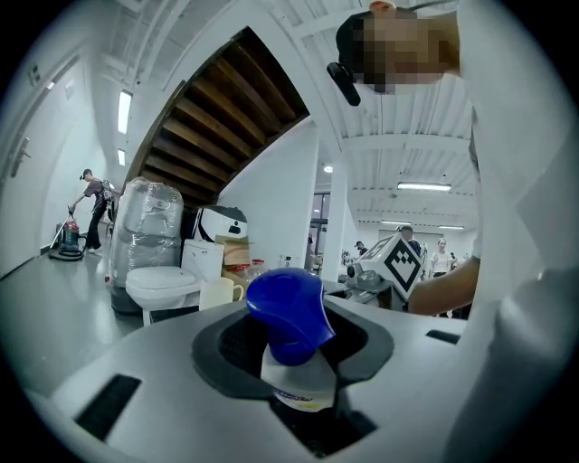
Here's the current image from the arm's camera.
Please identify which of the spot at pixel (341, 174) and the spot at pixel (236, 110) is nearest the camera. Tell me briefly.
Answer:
The spot at pixel (236, 110), I think.
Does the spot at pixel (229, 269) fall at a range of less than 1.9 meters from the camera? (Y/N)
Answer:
Y
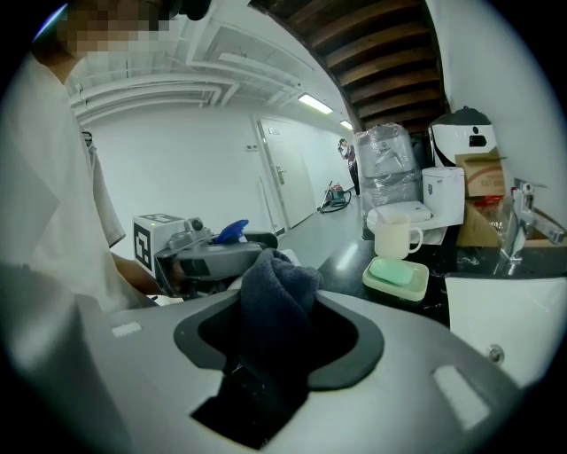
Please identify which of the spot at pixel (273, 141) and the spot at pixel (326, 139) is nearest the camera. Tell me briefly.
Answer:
The spot at pixel (273, 141), I think.
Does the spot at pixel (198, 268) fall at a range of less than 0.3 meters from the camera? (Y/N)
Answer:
Y
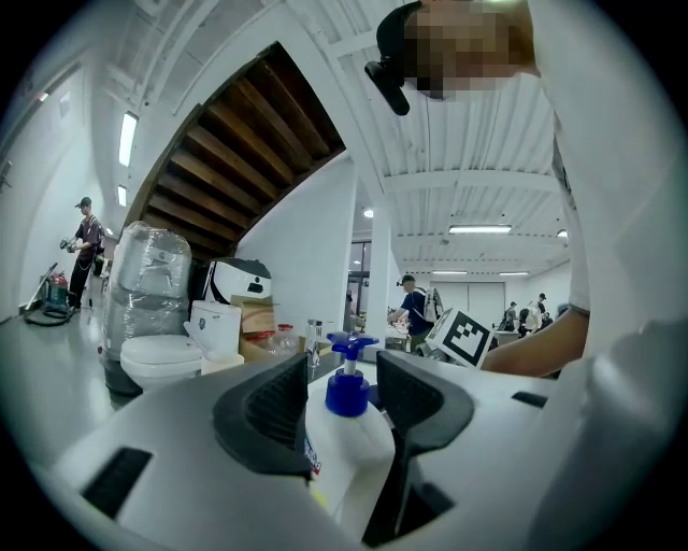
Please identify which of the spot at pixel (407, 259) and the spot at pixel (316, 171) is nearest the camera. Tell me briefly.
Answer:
The spot at pixel (316, 171), I think.
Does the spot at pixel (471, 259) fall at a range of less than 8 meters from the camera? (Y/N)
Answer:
Y
